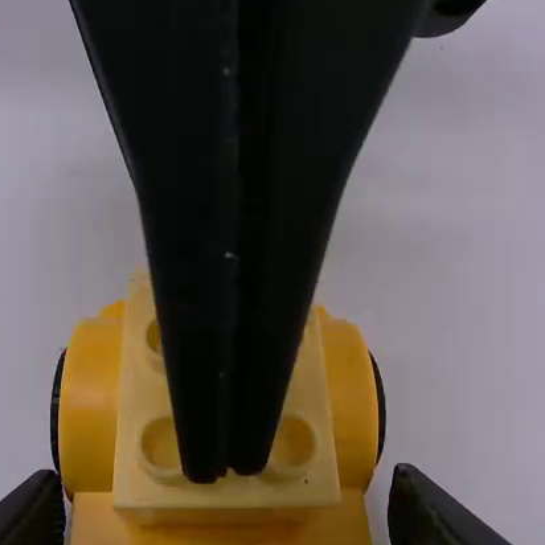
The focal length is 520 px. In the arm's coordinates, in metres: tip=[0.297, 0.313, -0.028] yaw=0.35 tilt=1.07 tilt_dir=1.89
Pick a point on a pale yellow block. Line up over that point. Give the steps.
Pale yellow block: pixel (226, 498)
Where the gripper would land: (224, 500)
Offset right in the image ≈ 0.000 m
Offset up in the image ≈ -0.006 m
Image right, in the arm's axes = (cos(yaw), sin(yaw)) = (cos(0.35), sin(0.35)) = (0.939, 0.343)
Image up, in the arm's axes = (-sin(yaw), cos(yaw)) = (-0.343, 0.939)
Move = offset right × image right + offset up × image up = 0.000 × (0.939, 0.343) + (-0.006) × (-0.343, 0.939) = (0.002, -0.006) m
Target = tip + move = (0.297, 0.313) + (0.002, -0.006) = (0.299, 0.307) m
Length of the move = √(0.002² + (-0.006)²) = 0.006 m
Lined up before the move (within 0.02 m)? 0.006 < 0.02, so yes
